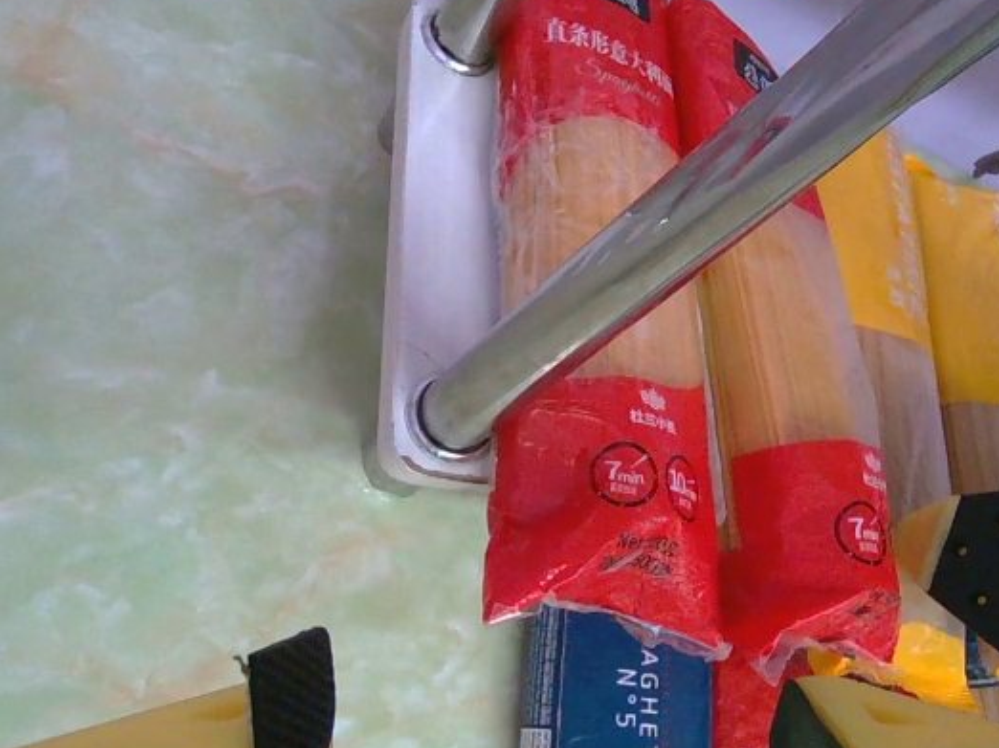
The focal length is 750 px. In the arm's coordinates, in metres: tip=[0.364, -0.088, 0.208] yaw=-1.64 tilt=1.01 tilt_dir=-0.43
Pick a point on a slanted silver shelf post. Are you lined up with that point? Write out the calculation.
Slanted silver shelf post: at (925, 23)
Where the gripper would land if lowered vertically: (274, 712)
Error right in the image ≈ 0.026 m
Error up in the image ≈ 0.078 m
Image right, in the arm's axes = (cos(yaw), sin(yaw)) = (cos(-1.64), sin(-1.64)) = (-0.069, -0.998)
Image up, in the arm's axes = (-sin(yaw), cos(yaw)) = (0.998, -0.069)
Move = error right * image right + error up * image up = 0.026 * (-0.069, -0.998) + 0.078 * (0.998, -0.069) = (0.076, -0.031) m
Goal = tip + move = (0.364, -0.088) + (0.076, -0.031) = (0.440, -0.119) m
Length of the move = sqrt(0.076^2 + (-0.031)^2) = 0.082 m
Lined up (within 0.02 m)? 0.082 >= 0.02, so no
